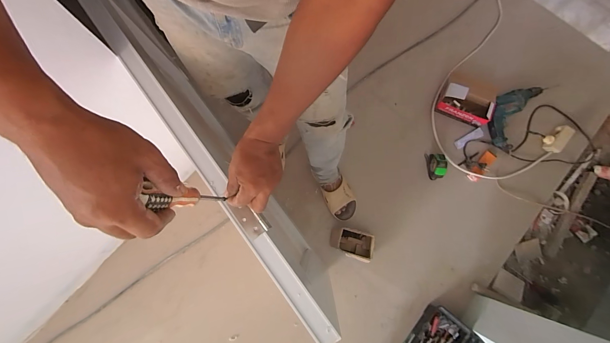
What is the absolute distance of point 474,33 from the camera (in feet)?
4.091

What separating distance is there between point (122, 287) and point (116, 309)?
69 mm

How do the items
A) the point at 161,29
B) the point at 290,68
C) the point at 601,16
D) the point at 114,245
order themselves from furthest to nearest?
the point at 601,16 > the point at 114,245 > the point at 161,29 > the point at 290,68

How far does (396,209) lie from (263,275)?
0.567 m

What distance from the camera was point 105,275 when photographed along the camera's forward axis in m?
0.982

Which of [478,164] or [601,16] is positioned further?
[601,16]

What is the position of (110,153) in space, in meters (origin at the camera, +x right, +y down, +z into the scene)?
(-0.149, -0.014, 0.213)

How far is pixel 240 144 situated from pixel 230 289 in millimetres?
770

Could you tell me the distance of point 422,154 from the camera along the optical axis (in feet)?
3.678

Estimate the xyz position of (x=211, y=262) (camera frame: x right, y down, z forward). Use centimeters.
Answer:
(-34.2, 33.1, 101.6)

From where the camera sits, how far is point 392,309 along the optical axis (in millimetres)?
989

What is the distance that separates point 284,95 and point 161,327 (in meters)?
0.996

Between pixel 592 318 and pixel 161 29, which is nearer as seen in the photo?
pixel 161 29

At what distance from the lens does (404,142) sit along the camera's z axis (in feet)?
3.728

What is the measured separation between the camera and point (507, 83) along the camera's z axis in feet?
4.163

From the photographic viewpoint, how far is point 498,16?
126.5 cm

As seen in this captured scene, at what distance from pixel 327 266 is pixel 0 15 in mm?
977

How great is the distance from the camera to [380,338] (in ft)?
3.138

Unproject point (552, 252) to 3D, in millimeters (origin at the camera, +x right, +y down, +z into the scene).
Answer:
(919, 301, 1036)

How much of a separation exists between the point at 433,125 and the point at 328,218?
0.569 meters

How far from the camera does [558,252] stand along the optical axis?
103.6cm

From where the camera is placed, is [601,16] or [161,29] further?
[601,16]

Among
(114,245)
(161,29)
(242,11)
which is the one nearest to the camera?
(242,11)
